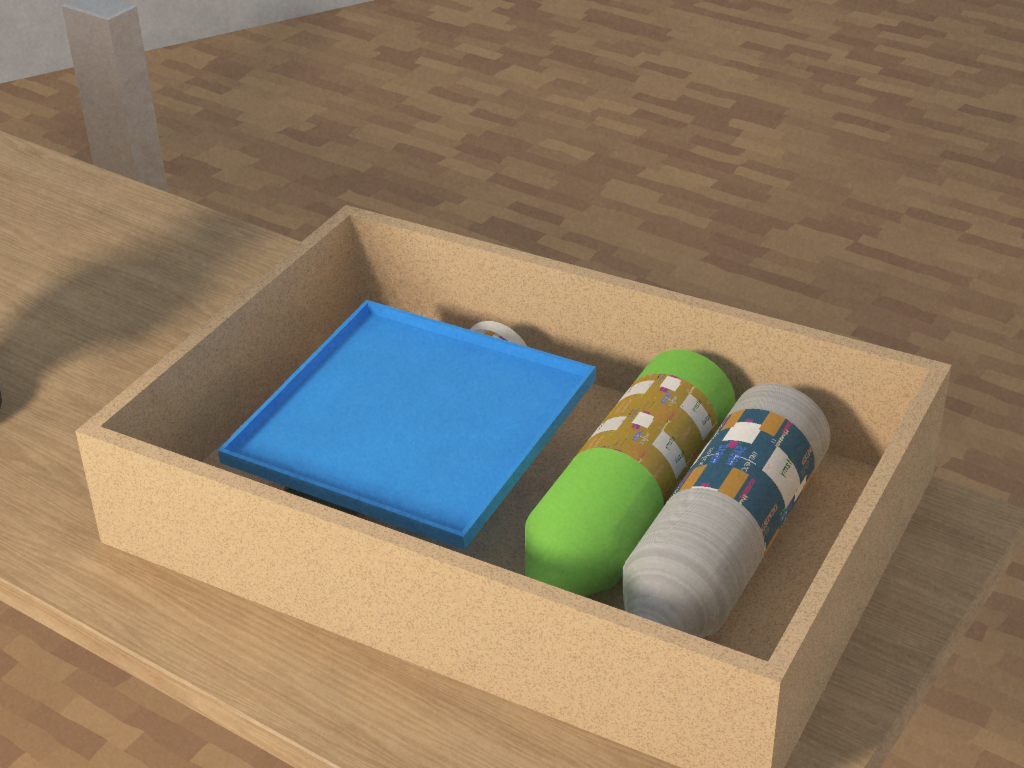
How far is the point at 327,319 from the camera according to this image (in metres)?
1.591

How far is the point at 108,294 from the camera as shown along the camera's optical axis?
1691 millimetres

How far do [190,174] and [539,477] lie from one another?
8.115ft

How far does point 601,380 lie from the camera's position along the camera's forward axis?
1.535 metres

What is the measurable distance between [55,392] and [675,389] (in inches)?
23.60

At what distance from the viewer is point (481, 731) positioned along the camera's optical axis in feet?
3.947

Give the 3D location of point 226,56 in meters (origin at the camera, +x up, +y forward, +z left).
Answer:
(0.849, 4.220, 0.740)

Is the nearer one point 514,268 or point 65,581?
point 65,581

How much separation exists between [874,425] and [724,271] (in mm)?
1952

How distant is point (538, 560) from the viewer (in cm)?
125.4

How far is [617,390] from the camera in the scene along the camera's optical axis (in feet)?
5.026

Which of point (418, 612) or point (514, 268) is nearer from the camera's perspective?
point (418, 612)

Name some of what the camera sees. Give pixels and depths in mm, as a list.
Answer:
- bottle [626, 473]: 1303 mm

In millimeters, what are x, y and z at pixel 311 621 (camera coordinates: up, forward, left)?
(-189, 1295, 160)

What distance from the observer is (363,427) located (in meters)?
1.382

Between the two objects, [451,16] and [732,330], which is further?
[451,16]

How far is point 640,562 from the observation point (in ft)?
4.047

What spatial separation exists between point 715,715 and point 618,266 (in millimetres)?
2291
